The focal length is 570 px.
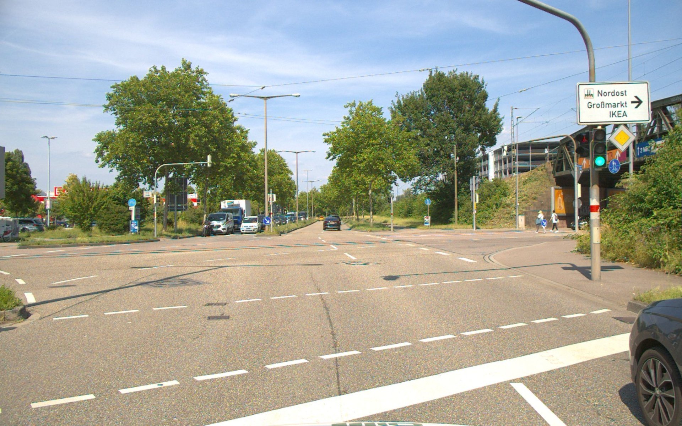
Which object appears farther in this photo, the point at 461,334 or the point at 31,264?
the point at 31,264

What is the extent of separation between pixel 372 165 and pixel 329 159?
19.9 feet

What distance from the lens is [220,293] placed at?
35.2 ft

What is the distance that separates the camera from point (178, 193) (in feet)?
158

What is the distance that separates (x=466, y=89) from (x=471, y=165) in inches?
328

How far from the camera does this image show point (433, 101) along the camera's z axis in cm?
6430

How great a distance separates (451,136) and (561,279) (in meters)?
52.7

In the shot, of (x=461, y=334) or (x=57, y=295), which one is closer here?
(x=461, y=334)

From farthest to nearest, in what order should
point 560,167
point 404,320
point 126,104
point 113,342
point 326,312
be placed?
point 560,167 > point 126,104 > point 326,312 > point 404,320 > point 113,342

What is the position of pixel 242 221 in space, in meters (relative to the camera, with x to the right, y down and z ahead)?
(-11.04, 1.20, 60.72)

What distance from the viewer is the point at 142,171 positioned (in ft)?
162

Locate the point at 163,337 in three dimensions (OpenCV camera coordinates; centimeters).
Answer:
(-223, 149, 699)

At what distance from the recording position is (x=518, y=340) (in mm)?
6757

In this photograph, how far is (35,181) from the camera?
2067 inches

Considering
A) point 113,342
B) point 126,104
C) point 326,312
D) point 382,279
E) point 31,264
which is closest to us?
point 113,342

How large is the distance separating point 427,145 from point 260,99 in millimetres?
29484

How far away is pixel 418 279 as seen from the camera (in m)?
12.8

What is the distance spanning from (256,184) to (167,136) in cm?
3245

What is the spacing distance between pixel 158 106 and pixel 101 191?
12.8 m

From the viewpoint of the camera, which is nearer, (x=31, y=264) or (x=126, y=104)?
(x=31, y=264)

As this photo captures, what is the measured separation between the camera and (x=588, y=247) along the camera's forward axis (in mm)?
19115

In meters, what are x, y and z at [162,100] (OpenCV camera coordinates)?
(-15.07, -8.50, 46.94)

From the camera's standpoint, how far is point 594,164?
4998 cm
